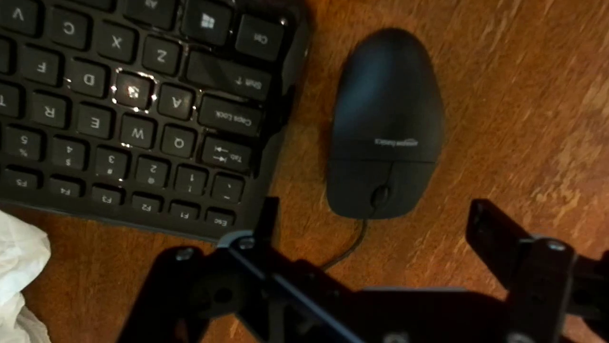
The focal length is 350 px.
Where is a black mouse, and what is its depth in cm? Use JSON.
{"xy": [385, 118], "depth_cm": 16.8}
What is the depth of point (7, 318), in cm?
20.2
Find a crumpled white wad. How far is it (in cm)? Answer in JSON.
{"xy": [19, 257], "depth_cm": 19.1}
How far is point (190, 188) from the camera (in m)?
0.18
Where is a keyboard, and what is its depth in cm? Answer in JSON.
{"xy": [133, 118], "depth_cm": 16.3}
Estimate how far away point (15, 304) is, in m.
0.20
